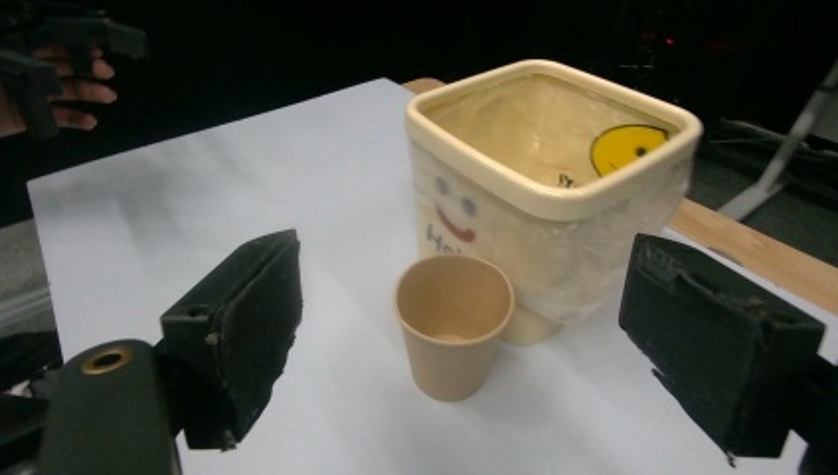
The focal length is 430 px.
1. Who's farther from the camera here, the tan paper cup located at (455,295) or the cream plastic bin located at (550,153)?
cream plastic bin
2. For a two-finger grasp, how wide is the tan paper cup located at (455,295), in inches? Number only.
2.8
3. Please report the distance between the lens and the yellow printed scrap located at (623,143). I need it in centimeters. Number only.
33.6
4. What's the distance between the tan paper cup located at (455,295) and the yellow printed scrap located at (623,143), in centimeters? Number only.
17.9
